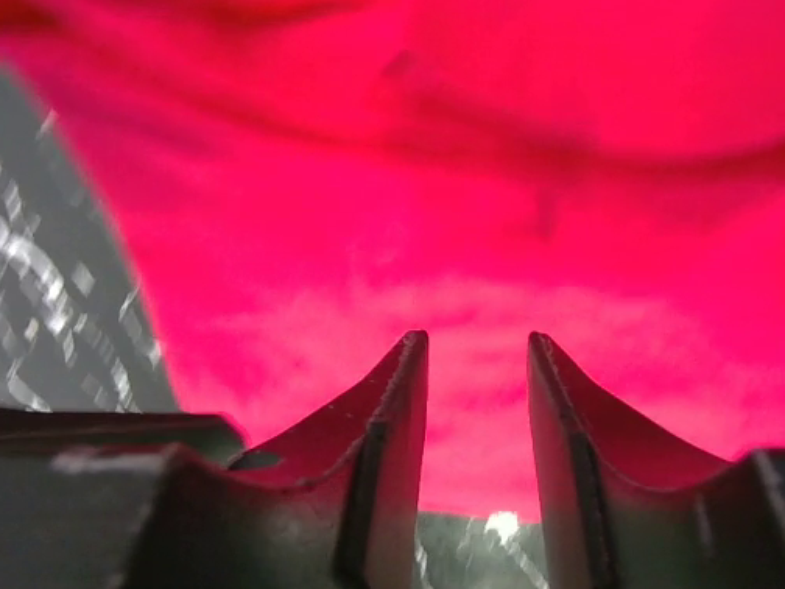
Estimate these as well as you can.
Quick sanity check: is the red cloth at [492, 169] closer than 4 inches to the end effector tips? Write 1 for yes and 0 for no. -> 1
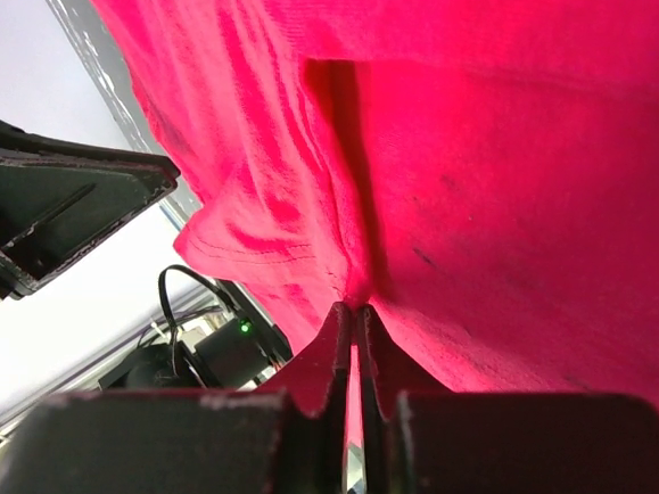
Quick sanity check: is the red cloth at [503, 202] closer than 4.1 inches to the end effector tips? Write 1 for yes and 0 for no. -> 1
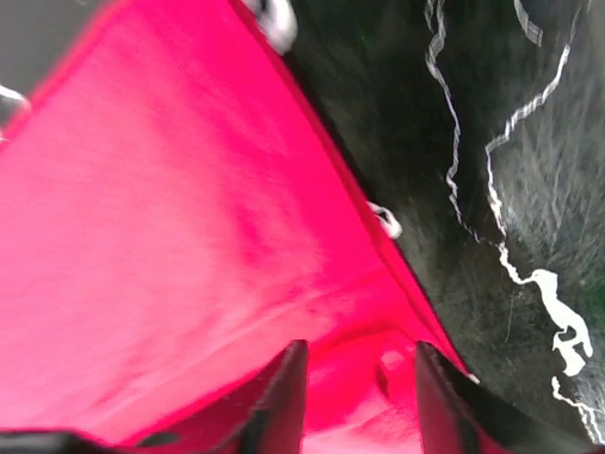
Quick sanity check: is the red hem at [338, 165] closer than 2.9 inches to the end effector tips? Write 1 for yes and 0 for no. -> 1
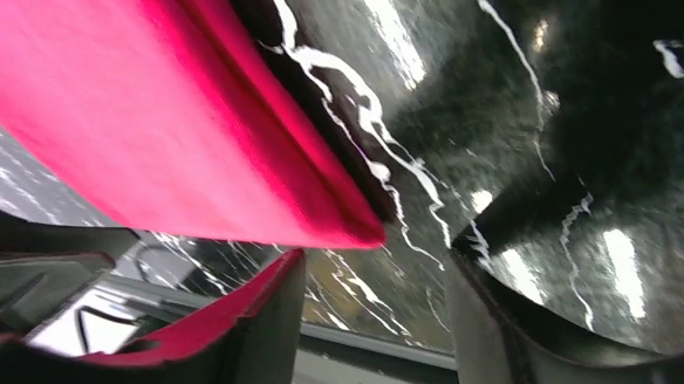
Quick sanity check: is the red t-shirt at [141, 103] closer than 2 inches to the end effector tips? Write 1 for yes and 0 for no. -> 0
